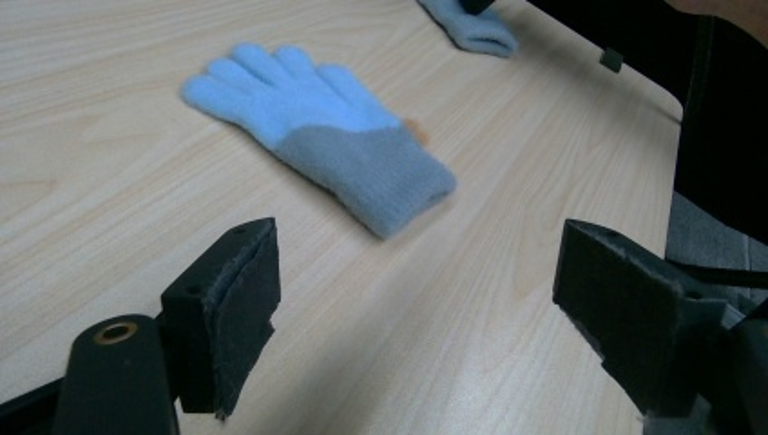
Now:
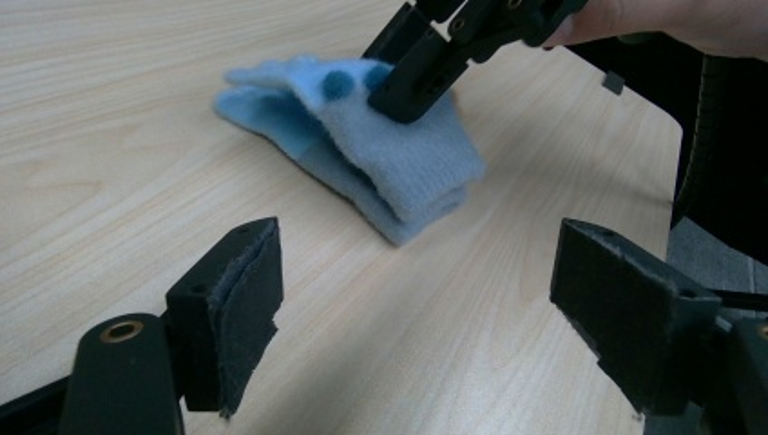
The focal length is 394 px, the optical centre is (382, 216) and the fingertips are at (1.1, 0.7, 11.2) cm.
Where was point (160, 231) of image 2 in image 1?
[123, 232]
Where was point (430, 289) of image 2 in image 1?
[418, 285]
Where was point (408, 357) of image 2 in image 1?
[396, 359]
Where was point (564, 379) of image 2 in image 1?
[560, 379]
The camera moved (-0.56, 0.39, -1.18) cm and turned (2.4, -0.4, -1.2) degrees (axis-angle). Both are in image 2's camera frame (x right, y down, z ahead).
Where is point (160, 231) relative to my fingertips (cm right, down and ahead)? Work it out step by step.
In image 1: (123, 232)
Lens distortion: small
Corrected for the turn = (123, 232) rotated by (-2.4, 0.4, 1.2) degrees = (126, 243)
Disparity in x = 126 − 160 = -34 px
Pixels from centre = 126 − 382 = -256 px
Depth = (focal length × move right − pixels from centre × move ahead) ÷ disparity = (394 × (-0.56) − (-256) × (-1.18)) ÷ (-34) = (-220.64 − 302.08) ÷ (-34) = -522.72 ÷ (-34) = 15.4 cm
Right of the camera = (x − centre x) × depth ÷ focal length = (160 − 382) × 15.4 ÷ 394 = -8.7 cm
Down from the camera = (y − centre y) × depth ÷ focal length = (231 − 216) × 15.4 ÷ 394 = 0.6 cm
From the fingertips = (right, down, depth) − fingertips = (-8.7, 0.6, 15.4) − (1.1, 0.7, 11.2) = (-9.8, -0.1, 4.2) cm
Between the fingers? no
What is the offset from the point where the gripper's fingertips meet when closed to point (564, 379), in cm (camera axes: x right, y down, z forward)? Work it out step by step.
In image 1: (560, 379)
Lens distortion: small
Corrected for the turn = (560, 379) rotated by (-2.4, 0.4, 1.2) degrees = (563, 403)
Disparity in y = 403 − 379 = 24 px
Pixels from centre = 403 − 216 = 187 px
Depth = (focal length × move down − pixels from centre × move ahead) ÷ disparity = (394 × 0.39 − 187 × (-1.18)) ÷ 24 = (153.66 − (-220.66)) ÷ 24 = 374.32 ÷ 24 = 15.6 cm
Right of the camera = (x − centre x) × depth ÷ focal length = (564 − 382) × 15.6 ÷ 394 = 7.2 cm
Down from the camera = (y − centre y) × depth ÷ focal length = (379 − 216) × 15.6 ÷ 394 = 6.5 cm
From the fingertips = (right, down, depth) − fingertips = (7.2, 6.5, 15.6) − (1.1, 0.7, 11.2) = (6.1, 5.8, 4.4) cm
Between the fingers? no
